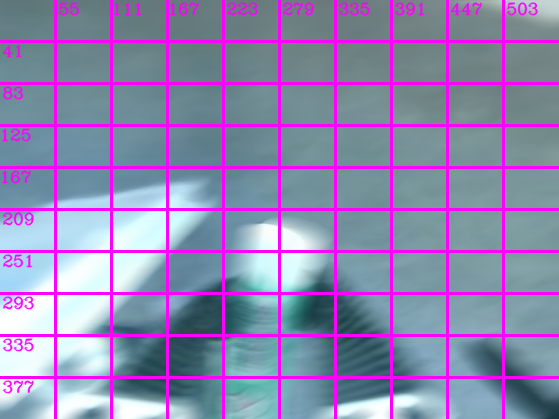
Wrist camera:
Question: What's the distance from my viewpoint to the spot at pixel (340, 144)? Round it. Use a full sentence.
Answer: The depth of the spot at pixel (340, 144) is 0.30 metres.

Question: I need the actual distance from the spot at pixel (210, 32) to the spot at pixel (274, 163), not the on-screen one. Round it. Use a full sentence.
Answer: The distance separating the spot at pixel (210, 32) and the spot at pixel (274, 163) is roughly 0.14 metres.

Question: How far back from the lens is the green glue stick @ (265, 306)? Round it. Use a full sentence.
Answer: The green glue stick @ (265, 306) lies at roughly 0.12 metres from the camera.

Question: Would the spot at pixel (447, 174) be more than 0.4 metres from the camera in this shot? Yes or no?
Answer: No

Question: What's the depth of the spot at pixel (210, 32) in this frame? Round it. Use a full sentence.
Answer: Seen from the camera, the spot at pixel (210, 32) lies at a depth of 0.35 metres.

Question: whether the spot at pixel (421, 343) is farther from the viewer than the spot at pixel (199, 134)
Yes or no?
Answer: No

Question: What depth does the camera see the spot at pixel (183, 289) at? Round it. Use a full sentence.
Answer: From where the picture was taken, the spot at pixel (183, 289) is about 0.29 metres away.

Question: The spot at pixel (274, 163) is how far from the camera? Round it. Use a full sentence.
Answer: Along the camera's viewing axis, the spot at pixel (274, 163) is 0.31 metres out.

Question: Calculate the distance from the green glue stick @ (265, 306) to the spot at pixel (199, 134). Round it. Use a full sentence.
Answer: The straight-line distance between the green glue stick @ (265, 306) and the spot at pixel (199, 134) is 0.23 metres.

